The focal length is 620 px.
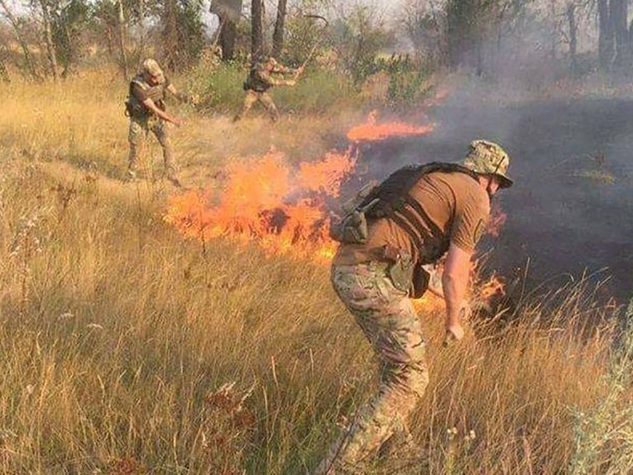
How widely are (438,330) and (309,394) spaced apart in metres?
1.45

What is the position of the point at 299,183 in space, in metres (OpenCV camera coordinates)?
(-0.21, -0.68, 7.83)

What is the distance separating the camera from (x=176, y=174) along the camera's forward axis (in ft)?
27.0

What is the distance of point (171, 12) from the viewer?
16.6 metres

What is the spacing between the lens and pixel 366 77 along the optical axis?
15233mm

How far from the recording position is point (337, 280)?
282cm

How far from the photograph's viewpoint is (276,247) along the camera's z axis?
211 inches

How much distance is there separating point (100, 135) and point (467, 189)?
831cm

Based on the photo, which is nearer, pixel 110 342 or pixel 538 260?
pixel 110 342

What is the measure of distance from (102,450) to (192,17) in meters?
16.9

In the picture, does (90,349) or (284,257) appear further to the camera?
(284,257)

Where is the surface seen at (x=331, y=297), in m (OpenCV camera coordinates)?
(0.11, 0.42, 4.42)

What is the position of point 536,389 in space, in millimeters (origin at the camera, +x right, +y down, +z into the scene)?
(1148, 797, 3250)

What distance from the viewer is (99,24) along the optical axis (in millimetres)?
17588

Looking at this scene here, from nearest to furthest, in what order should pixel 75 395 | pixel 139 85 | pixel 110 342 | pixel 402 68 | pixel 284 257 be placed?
pixel 75 395 → pixel 110 342 → pixel 284 257 → pixel 139 85 → pixel 402 68

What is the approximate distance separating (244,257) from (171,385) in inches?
87.8

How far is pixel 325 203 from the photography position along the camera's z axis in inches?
283

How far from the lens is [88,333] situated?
3.11 meters

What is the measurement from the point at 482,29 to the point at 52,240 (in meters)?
17.2

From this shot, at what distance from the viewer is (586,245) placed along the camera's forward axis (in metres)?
6.93

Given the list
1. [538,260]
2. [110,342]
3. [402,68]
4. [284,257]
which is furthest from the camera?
[402,68]

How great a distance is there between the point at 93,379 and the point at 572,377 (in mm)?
2455

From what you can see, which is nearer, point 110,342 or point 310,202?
point 110,342
